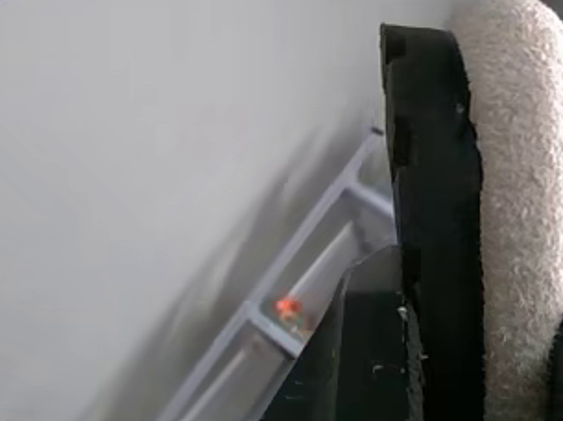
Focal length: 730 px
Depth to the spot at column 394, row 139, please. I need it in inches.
3 in
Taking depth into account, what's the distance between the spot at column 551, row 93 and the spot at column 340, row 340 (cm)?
4 cm
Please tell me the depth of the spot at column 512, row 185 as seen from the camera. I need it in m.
0.08 m
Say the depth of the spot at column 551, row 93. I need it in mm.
79 mm
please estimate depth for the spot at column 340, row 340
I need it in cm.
7 cm
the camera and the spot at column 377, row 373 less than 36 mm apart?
No
